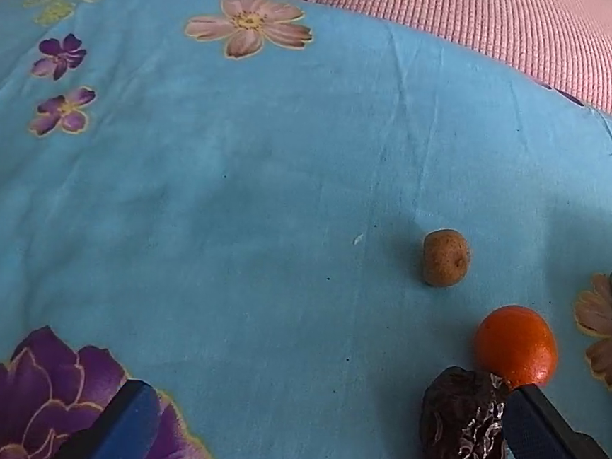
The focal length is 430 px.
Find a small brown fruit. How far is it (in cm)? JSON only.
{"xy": [446, 257], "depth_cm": 18.8}
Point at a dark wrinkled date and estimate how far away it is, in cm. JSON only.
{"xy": [463, 447], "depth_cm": 14.0}
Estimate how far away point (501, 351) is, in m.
0.161
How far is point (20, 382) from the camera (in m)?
0.140
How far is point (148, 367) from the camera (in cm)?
15.7
